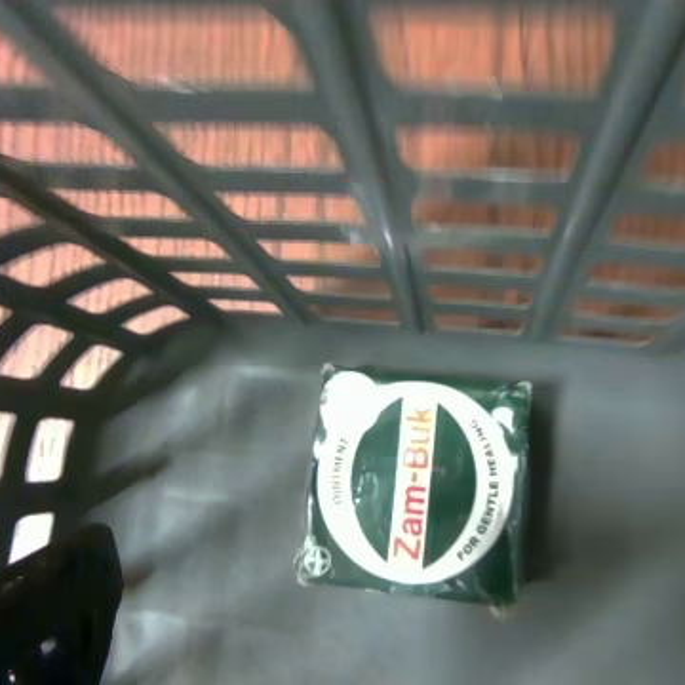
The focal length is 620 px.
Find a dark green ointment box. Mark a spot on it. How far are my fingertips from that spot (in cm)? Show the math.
Where the fingertips would meet: pixel (410, 562), depth ≈ 9.5 cm
Dark green ointment box: pixel (421, 438), depth ≈ 17.6 cm
Ahead = object depth - fingertip depth = 17.6 - 9.5 = 8.1 cm
Right of the fingertips ≈ 0.2 cm
Down from the fingertips ≈ -0.7 cm
Distance = sqrt(ahead^2 + right^2 + down^2) = sqrt(8.1^2 + 0.2^2 + (-0.7)^2) = 8.1 cm
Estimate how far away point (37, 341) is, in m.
0.164
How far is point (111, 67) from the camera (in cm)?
7.6
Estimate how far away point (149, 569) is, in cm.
20.1
